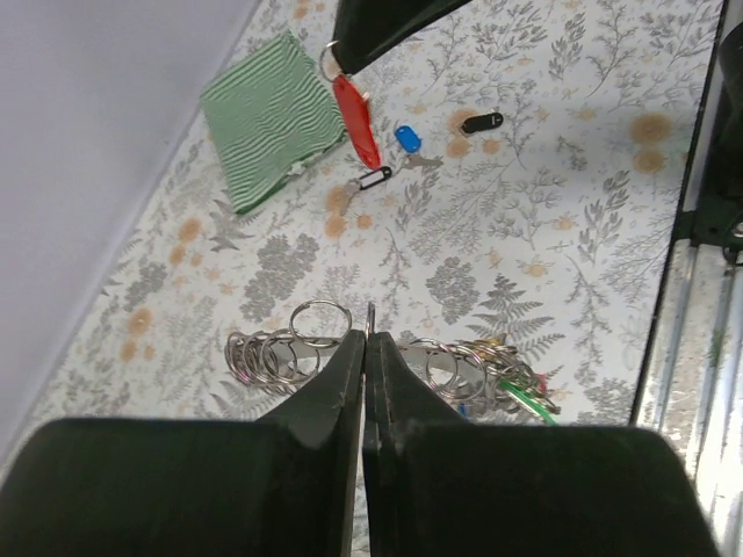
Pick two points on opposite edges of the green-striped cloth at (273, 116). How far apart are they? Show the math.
Real span ≈ 18.6 cm
Edge pixels: (218, 154), (321, 84)
Apparent span = √((321 − 218)² + (154 − 84)²) = 125 px
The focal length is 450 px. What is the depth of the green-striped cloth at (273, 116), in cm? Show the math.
Depth = focal length × real span / apparent span = 450 × 18.6 / 125 = 67.0 cm
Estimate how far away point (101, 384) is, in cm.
60.0
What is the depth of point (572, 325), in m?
0.421
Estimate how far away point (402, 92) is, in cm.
60.6
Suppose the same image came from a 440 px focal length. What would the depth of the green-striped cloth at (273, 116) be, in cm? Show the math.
Depth = focal length × real span / apparent span = 440 × 18.6 / 125 = 65.5 cm
